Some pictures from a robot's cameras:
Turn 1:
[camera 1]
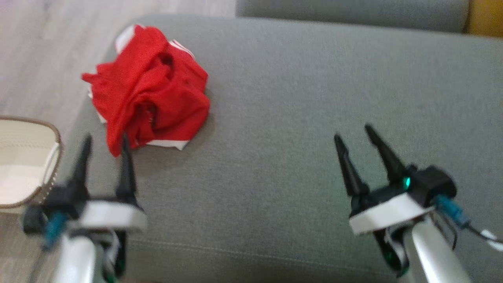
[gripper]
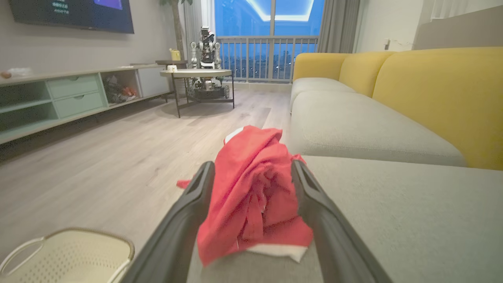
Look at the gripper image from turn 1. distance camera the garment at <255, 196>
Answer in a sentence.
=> It's roughly 0.24 metres from the lens.
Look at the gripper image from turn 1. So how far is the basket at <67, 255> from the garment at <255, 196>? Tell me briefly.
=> Approximately 0.75 metres.
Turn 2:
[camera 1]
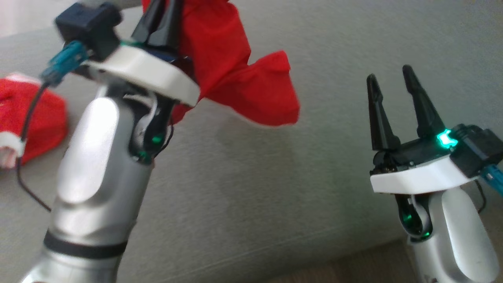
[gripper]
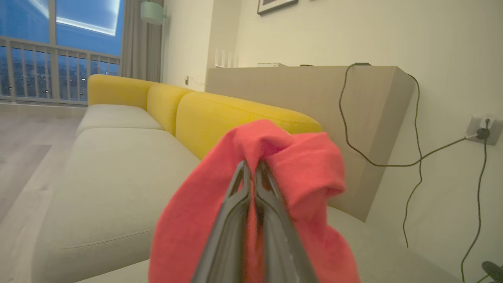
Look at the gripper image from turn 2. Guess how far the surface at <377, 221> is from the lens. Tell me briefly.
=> 0.84 metres, roughly.
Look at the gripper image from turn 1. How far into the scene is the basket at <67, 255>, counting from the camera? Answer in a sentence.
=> It's roughly 0.58 metres from the lens.
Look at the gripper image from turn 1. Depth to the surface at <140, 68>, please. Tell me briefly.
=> Looks like 2.02 metres.
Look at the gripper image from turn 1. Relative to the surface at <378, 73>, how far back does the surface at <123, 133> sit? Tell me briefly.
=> by 0.26 metres
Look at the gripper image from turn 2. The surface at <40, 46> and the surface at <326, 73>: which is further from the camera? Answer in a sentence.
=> The farther one is the surface at <40, 46>.
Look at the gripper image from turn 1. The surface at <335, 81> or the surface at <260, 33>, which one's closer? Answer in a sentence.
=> The surface at <335, 81> is the nearer one.
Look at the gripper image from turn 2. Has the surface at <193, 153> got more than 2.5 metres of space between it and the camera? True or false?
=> False
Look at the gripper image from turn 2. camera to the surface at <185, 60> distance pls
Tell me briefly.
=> Maybe 2.02 metres.
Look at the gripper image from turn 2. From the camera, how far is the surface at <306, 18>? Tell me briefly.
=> Maybe 1.15 metres.
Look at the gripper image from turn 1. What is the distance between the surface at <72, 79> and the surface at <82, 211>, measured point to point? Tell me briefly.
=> Best guess: 1.21 metres.
